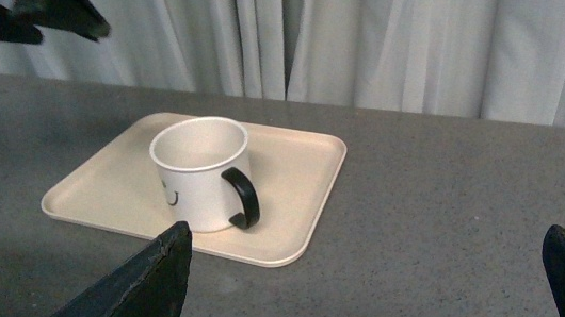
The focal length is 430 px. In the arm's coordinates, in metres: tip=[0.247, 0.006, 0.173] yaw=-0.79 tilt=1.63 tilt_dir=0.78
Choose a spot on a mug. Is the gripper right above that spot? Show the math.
Mug: pixel (200, 157)
Going straight down, the gripper lands: below the picture
Offset right in the picture ≈ -0.161 m
Offset up in the picture ≈ 0.344 m
Picture right, in the arm's axes = (cos(yaw), sin(yaw)) = (cos(-0.79), sin(-0.79)) = (0.704, -0.710)
Picture up, in the arm's axes = (-sin(yaw), cos(yaw)) = (0.710, 0.704)
Move = offset right × picture right + offset up × picture up = -0.161 × (0.704, -0.710) + 0.344 × (0.710, 0.704) = (0.131, 0.356) m
New position = tip + move = (0.247, 0.006) + (0.131, 0.356) = (0.378, 0.362) m
Length of the move = √(0.131² + 0.356²) = 0.379 m
Lined up (within 0.02 m)? 0.379 ≥ 0.02, so no
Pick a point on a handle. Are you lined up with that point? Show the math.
Handle: pixel (243, 220)
Going straight down, the gripper lands: below the picture
Offset right in the picture ≈ -0.102 m
Offset up in the picture ≈ 0.268 m
Picture right, in the arm's axes = (cos(yaw), sin(yaw)) = (cos(-0.79), sin(-0.79)) = (0.704, -0.710)
Picture up, in the arm's axes = (-sin(yaw), cos(yaw)) = (0.710, 0.704)
Move = offset right × picture right + offset up × picture up = -0.102 × (0.704, -0.710) + 0.268 × (0.710, 0.704) = (0.118, 0.261) m
New position = tip + move = (0.247, 0.006) + (0.118, 0.261) = (0.365, 0.267) m
Length of the move = √(0.118² + 0.261²) = 0.286 m
Lined up (within 0.02 m)? 0.286 ≥ 0.02, so no
